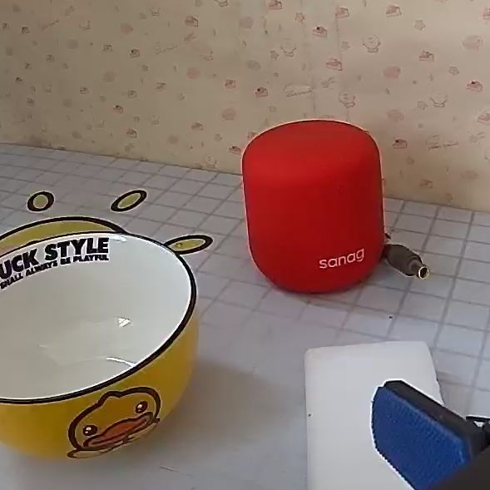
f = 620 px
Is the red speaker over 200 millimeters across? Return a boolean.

false

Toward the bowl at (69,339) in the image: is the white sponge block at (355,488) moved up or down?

up

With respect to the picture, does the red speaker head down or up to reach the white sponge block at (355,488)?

down

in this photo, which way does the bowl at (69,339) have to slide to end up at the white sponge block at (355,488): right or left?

right

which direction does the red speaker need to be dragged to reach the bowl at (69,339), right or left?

left

